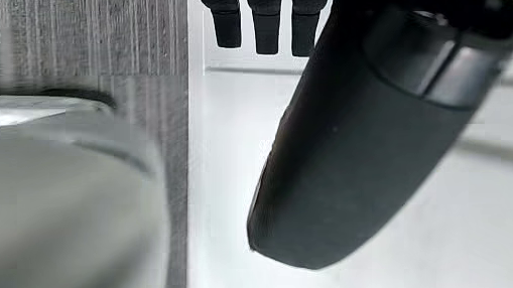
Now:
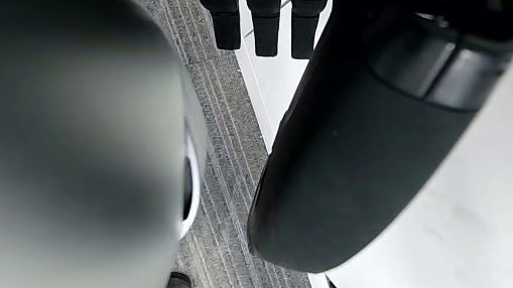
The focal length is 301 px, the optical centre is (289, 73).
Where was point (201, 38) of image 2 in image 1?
[159, 52]
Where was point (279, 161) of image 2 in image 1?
on the gripper
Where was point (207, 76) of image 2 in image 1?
[153, 89]
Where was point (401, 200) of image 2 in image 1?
on the gripper
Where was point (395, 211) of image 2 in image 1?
on the gripper
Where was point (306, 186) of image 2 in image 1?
on the gripper
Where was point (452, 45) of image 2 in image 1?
on the gripper
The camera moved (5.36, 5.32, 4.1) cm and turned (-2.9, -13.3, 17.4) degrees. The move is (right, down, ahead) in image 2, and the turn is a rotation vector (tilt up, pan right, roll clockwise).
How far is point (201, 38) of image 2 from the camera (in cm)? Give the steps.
Match in image 1: (159, 52)
Lens distortion: small
With the camera's turn undone = (159, 52) rotated by (2.9, 13.3, -17.4) degrees = (232, 66)
Disparity in x = 232 − 201 = 31 px
Pixels from centre = 232 − 289 = -57 px
Depth = (focal length × move right − pixels from centre × move ahead) ÷ disparity = (301 × 5.36 − (-57) × 4.1) ÷ 31 = (1613.36 − (-233.7)) ÷ 31 = 1847.06 ÷ 31 = 59.6 cm
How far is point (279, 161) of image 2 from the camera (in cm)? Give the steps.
Match in image 1: it moves with the camera, so can't triangulate
Estimated depth ≈ 5.9 cm
